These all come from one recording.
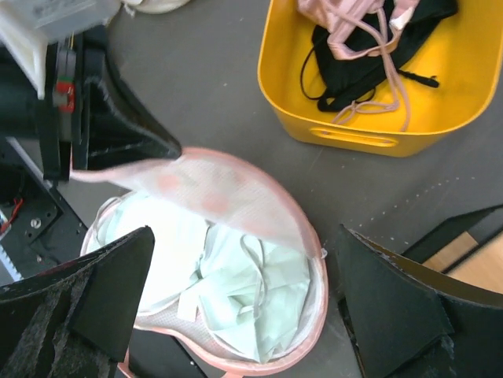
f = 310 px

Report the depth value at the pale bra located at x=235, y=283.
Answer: 33.2 centimeters.
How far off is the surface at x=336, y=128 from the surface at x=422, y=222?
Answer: Straight line: 16.4 centimeters.
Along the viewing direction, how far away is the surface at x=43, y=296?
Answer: About 7.1 centimeters from the camera.
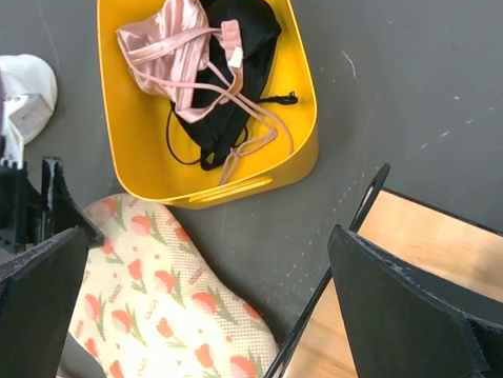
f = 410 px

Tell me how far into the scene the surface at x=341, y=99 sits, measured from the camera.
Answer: 48.2 centimeters from the camera.
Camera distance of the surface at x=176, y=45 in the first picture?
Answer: About 47.1 centimeters from the camera.
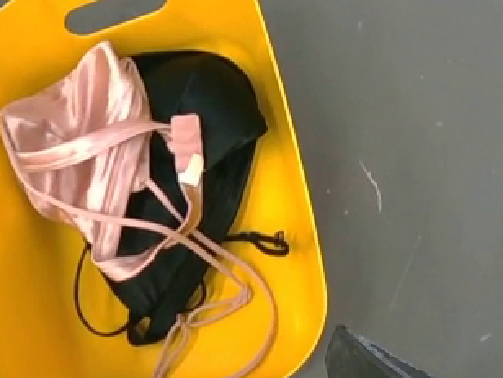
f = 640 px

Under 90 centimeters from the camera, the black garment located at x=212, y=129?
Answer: yes
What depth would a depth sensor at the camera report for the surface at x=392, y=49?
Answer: About 52.7 centimeters.
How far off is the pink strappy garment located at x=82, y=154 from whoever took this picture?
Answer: The pink strappy garment located at x=82, y=154 sits about 43.8 centimeters away.
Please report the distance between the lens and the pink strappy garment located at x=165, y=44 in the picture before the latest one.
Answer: 45.6 centimeters, roughly.
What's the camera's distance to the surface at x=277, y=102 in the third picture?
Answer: 46.7 centimeters or so.
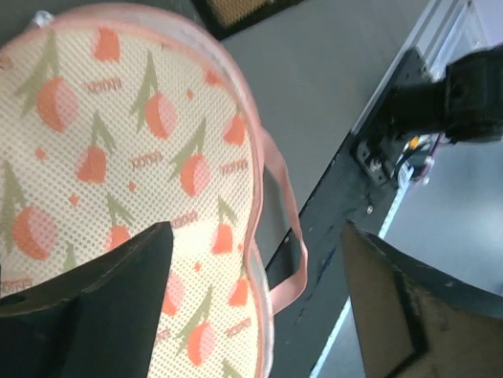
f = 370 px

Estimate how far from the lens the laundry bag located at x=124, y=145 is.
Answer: 22.8 centimeters, roughly.
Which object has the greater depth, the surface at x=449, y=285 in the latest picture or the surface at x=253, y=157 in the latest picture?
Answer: The surface at x=253, y=157 in the latest picture is further away.
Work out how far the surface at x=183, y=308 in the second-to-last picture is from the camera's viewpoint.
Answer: Close to 46.2 centimeters.
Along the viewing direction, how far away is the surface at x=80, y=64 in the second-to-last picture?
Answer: The surface at x=80, y=64 in the second-to-last picture sits about 49.6 centimeters away.
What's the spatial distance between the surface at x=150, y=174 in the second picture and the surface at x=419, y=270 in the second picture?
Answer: Approximately 38.5 centimeters.
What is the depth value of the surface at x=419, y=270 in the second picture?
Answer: It's roughly 10.8 centimeters from the lens.
